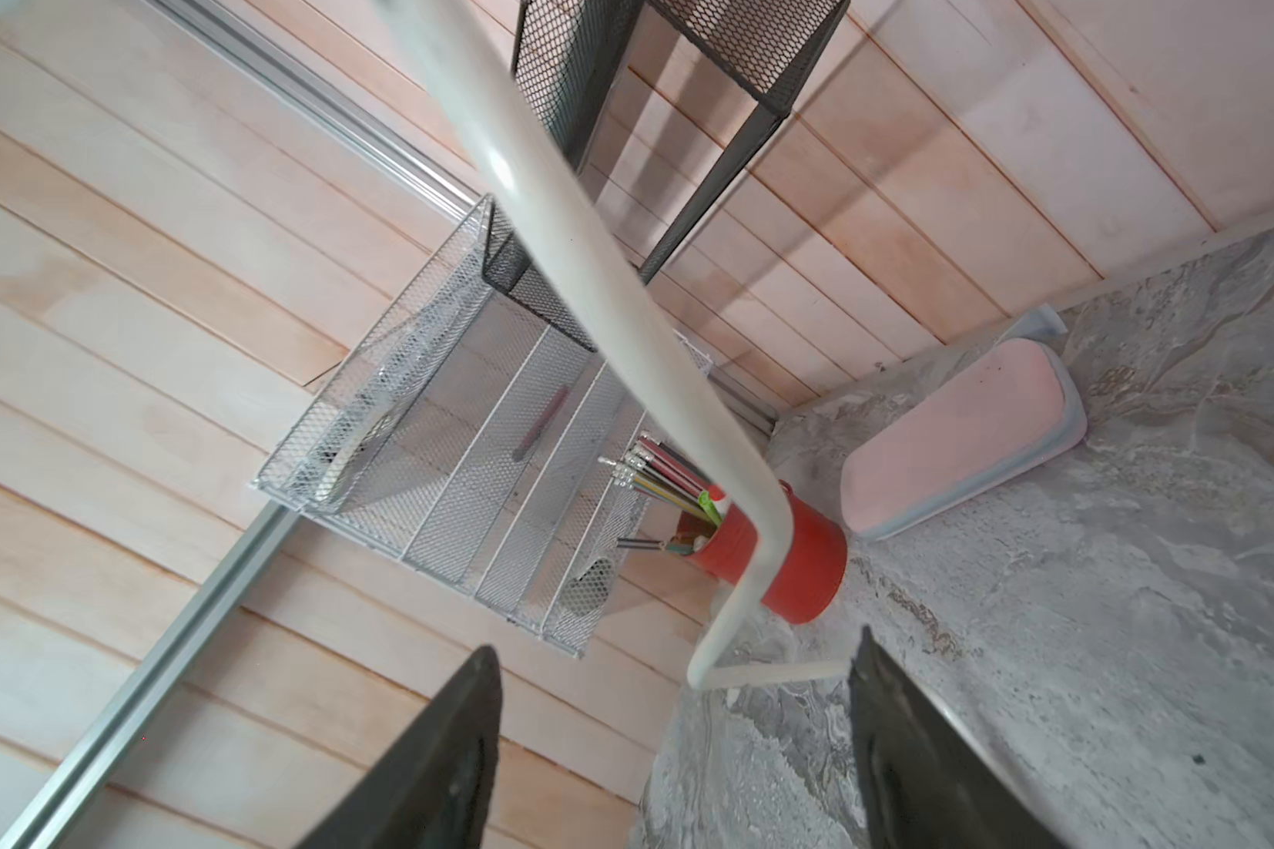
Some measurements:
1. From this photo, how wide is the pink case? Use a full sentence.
Width-wise, the pink case comes in at 2.9 inches.
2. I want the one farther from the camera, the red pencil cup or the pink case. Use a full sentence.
Of the red pencil cup and the pink case, the more remote from the camera is the red pencil cup.
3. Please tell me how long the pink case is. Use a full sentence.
The actual length of the pink case is close to 6.9 inches.
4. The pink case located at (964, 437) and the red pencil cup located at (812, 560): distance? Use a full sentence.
A straight line from the pink case to the red pencil cup would be 6.0 inches long.
